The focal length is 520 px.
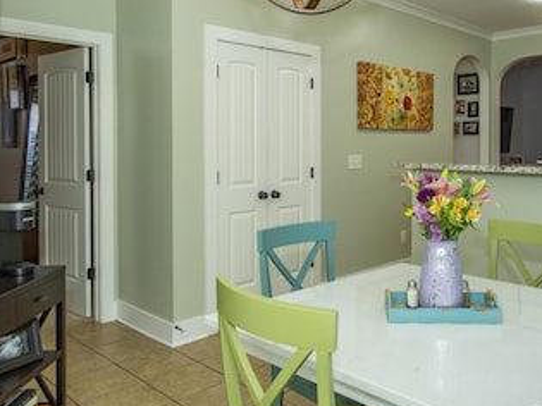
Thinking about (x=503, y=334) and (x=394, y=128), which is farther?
(x=394, y=128)

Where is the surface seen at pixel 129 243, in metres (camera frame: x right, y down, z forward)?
(-0.97, 0.27, 4.00)

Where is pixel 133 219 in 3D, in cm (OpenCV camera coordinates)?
(-94, 10, 394)

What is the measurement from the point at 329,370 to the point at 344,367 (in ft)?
0.83

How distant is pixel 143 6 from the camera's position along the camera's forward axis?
11.9ft

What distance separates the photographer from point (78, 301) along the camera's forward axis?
4314 millimetres

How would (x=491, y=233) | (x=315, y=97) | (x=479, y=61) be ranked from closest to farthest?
(x=491, y=233), (x=315, y=97), (x=479, y=61)

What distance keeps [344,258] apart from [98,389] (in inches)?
87.7

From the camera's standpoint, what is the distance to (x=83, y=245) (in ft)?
13.6

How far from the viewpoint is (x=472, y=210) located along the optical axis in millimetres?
1626

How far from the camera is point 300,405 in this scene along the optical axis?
8.88 feet

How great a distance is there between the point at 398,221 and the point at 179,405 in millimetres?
2870

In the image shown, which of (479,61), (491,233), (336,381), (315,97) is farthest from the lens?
(479,61)

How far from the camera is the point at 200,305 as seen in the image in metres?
3.72

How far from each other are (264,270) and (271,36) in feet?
7.12

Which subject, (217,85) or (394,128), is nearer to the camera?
(217,85)

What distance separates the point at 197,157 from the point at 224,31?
0.88 metres

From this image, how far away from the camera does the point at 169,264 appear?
3.60m

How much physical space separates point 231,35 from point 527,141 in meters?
6.52

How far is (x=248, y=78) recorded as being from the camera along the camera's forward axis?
3783mm

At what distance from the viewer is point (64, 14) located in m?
3.72

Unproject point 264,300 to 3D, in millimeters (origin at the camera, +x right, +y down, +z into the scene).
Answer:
(-8, 213, 1206)
